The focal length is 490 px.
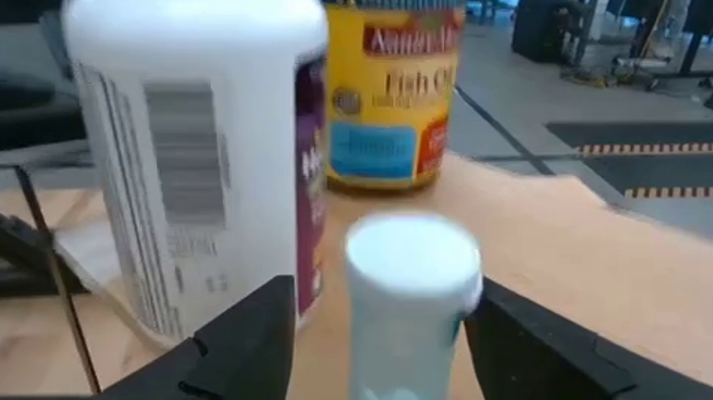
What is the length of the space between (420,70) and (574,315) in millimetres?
112

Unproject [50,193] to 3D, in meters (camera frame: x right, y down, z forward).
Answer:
(-0.336, -0.007, 0.515)

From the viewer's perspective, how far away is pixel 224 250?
12.5cm

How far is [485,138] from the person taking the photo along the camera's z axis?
293.2cm

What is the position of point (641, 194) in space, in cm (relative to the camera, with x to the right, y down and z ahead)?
(136.6, -2.4, 235.6)

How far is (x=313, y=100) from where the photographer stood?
0.12 metres

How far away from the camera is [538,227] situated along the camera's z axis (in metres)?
0.22

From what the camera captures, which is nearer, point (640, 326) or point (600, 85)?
point (640, 326)

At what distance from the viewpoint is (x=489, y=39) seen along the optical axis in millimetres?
5269

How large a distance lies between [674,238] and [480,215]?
84 mm

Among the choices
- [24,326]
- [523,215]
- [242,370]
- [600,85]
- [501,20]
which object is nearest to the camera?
[242,370]

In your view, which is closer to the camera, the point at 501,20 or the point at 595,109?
the point at 595,109

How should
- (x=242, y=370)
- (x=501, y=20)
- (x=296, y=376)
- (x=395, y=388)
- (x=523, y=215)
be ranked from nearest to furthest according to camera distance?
(x=242, y=370)
(x=395, y=388)
(x=296, y=376)
(x=523, y=215)
(x=501, y=20)

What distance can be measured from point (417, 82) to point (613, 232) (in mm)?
110

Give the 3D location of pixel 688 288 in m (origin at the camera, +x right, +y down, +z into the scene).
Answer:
(0.125, 0.034, 0.185)

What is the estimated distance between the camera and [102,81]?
105mm

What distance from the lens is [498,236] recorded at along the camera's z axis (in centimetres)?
21.2

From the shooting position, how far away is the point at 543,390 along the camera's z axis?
7.3 centimetres

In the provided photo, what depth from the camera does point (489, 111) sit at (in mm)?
3346

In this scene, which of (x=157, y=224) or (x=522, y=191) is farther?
(x=522, y=191)

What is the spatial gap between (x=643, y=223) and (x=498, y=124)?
3.04 metres

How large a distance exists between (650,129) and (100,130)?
11.881ft

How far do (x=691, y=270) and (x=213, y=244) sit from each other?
0.611 ft
